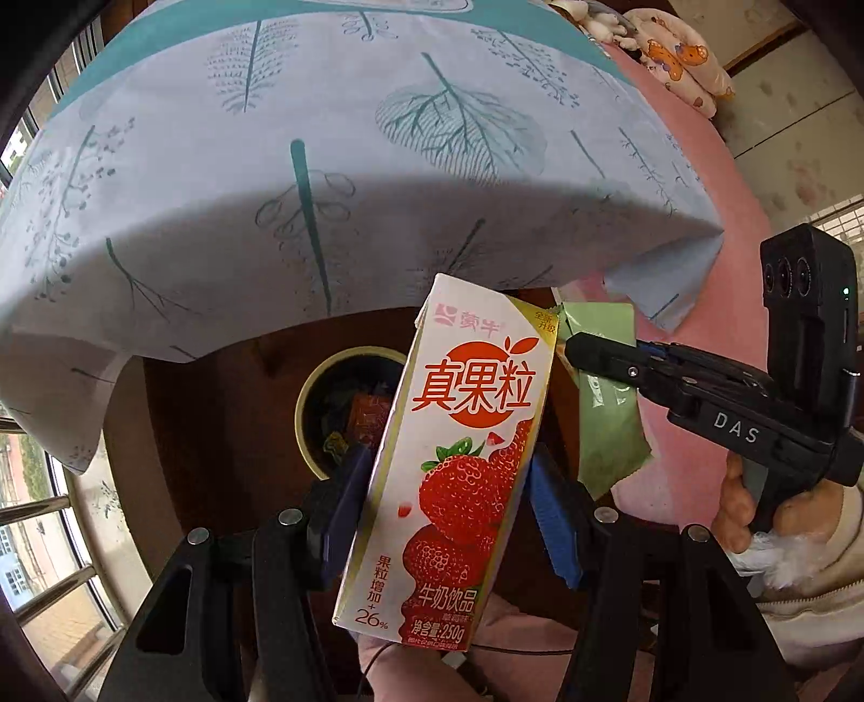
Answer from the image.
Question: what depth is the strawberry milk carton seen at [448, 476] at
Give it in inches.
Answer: 4.0 in

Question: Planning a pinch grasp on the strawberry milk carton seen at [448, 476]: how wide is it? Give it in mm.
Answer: 47 mm

